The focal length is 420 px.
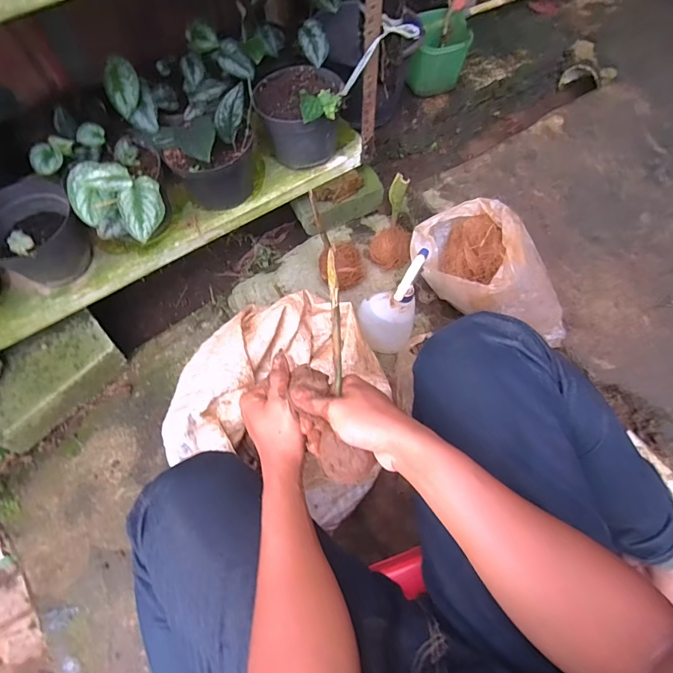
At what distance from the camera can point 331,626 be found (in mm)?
365

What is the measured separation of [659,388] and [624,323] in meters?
0.145

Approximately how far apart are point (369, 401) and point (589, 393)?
0.837 feet

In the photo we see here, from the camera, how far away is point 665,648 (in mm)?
302

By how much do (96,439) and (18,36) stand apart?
84.2cm

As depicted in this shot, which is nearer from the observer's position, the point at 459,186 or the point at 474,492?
the point at 474,492

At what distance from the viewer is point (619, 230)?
1.039 m

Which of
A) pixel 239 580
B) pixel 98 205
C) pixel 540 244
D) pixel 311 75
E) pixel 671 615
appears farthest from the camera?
pixel 540 244

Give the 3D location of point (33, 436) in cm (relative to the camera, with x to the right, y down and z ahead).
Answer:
(-58.0, 19.1, 78.8)

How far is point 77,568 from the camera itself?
72.3cm

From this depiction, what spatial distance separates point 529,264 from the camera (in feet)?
2.407

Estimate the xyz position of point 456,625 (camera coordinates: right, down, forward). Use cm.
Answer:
(11.6, 28.1, 41.5)

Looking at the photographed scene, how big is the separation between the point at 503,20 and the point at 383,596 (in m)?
1.609

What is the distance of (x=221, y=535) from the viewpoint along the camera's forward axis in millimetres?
447

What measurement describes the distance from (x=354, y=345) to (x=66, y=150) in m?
0.593

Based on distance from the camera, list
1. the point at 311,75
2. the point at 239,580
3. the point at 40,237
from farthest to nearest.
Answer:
the point at 311,75, the point at 40,237, the point at 239,580

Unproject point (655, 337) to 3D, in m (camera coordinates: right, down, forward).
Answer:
(0.659, 0.001, 0.880)

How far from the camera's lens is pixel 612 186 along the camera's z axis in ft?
3.422

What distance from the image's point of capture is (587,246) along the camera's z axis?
979 mm

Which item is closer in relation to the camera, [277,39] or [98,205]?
[98,205]

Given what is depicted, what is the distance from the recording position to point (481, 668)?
37.7 cm

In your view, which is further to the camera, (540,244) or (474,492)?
(540,244)

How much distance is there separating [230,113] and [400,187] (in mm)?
326
